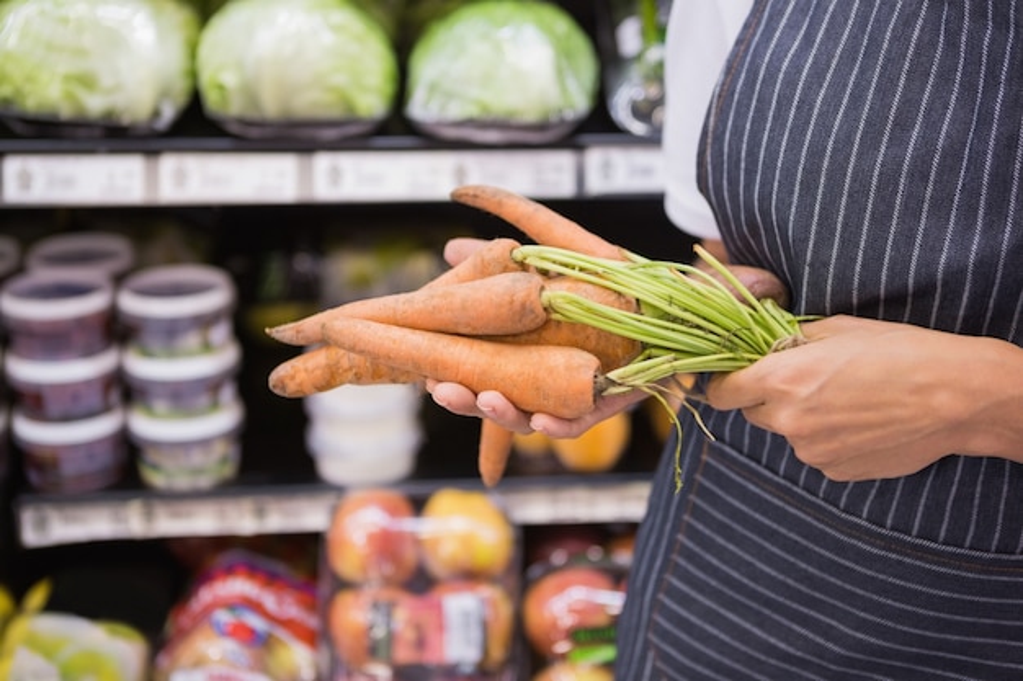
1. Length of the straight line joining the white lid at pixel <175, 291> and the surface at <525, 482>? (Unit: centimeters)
37.5 cm
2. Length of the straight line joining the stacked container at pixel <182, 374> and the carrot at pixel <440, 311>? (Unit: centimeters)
47.6 cm
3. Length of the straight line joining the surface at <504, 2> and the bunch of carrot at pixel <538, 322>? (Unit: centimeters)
52.5 cm
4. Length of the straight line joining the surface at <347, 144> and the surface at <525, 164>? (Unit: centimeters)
15.5 cm
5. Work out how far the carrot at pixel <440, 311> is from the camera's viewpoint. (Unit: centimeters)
100.4 cm
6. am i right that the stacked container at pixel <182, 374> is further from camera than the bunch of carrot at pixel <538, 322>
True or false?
true
